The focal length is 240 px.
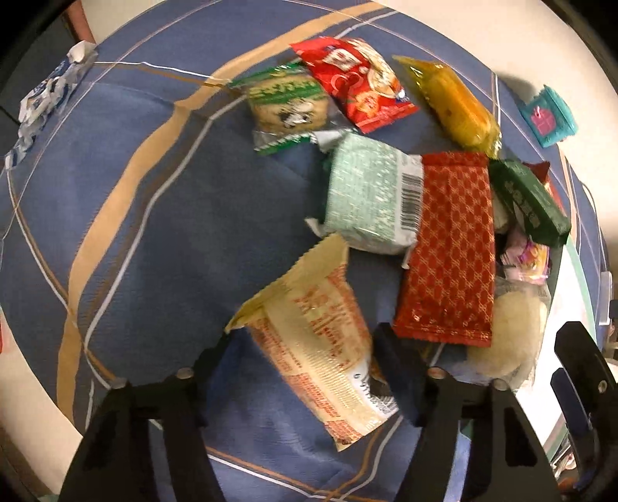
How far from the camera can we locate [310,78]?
12.1 cm

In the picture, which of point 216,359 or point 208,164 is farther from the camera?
point 208,164

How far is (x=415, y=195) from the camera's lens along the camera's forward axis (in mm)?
111

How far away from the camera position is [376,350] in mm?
95

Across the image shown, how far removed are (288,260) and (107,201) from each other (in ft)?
0.437

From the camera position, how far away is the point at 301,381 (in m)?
0.089

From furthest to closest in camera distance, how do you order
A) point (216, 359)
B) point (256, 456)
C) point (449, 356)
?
point (449, 356) > point (256, 456) > point (216, 359)

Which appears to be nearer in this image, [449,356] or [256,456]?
[256,456]

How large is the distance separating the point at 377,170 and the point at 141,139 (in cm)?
16.3

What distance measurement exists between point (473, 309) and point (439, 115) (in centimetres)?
15.4

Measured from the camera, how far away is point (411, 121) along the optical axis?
149 mm

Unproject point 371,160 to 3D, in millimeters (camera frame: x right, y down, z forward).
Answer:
(33, -54, 112)

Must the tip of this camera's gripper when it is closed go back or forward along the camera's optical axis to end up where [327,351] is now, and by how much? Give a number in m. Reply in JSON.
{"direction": "back", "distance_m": 0.046}

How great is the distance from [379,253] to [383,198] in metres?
0.034

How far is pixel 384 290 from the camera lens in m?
0.129

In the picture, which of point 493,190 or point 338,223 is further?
point 493,190

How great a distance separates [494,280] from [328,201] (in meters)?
0.101

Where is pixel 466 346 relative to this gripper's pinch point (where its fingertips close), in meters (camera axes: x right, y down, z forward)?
(0.109, 0.021, 0.000)

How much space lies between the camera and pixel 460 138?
0.138 meters

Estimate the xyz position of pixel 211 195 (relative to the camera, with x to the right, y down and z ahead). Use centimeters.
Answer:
(-5.5, -4.0, 12.4)

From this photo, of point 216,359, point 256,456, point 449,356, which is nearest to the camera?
point 216,359

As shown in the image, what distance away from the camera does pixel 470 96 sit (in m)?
0.118

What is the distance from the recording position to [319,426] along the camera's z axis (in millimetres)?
114

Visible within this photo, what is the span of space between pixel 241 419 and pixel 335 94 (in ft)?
0.695

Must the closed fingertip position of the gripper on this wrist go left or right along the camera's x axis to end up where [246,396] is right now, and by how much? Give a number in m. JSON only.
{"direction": "left", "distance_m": 0.033}

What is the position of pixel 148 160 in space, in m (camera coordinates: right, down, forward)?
(-0.107, -0.071, 0.122)

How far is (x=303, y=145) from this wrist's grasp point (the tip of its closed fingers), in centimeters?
11.0
